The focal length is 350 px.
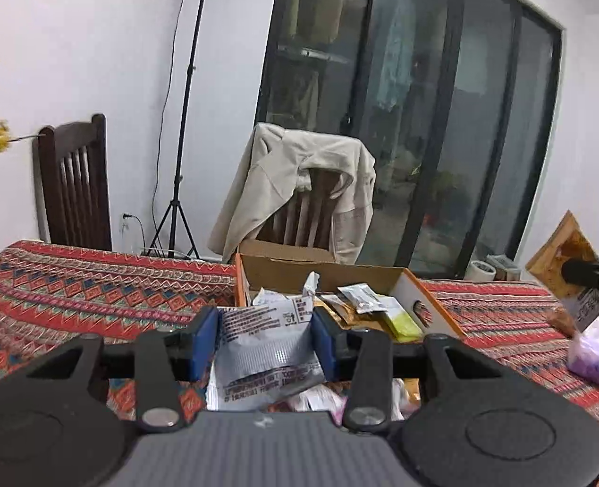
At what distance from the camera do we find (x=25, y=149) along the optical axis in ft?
1.832

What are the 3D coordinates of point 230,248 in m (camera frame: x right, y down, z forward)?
(-0.261, 0.020, 1.322)

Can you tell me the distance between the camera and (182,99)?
5.180ft

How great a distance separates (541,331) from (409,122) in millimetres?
1759

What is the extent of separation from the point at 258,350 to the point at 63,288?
512 millimetres

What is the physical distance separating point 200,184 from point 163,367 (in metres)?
1.830

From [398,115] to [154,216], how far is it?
159.8 cm

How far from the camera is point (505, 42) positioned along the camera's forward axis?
194.8 cm

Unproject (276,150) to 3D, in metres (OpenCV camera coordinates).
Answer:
(-0.080, -0.341, 1.263)

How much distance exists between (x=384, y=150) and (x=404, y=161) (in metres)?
0.161

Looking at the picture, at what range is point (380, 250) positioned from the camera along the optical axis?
96.24 inches

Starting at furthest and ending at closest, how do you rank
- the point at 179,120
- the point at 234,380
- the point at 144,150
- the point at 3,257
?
the point at 179,120 > the point at 144,150 > the point at 3,257 > the point at 234,380

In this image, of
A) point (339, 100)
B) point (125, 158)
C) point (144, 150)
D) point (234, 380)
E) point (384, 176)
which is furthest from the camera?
point (384, 176)

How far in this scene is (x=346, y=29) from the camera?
182.4 centimetres

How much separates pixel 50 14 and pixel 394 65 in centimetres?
193.4

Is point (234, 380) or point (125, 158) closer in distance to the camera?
point (234, 380)

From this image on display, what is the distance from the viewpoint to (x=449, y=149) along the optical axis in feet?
7.250

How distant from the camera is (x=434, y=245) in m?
2.511

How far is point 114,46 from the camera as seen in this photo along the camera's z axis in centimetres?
92.7

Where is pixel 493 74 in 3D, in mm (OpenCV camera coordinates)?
(1420, -1174, 2038)

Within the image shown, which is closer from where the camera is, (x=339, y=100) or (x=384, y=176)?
(x=339, y=100)

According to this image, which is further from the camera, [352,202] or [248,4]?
[248,4]

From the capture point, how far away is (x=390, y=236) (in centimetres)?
241.2
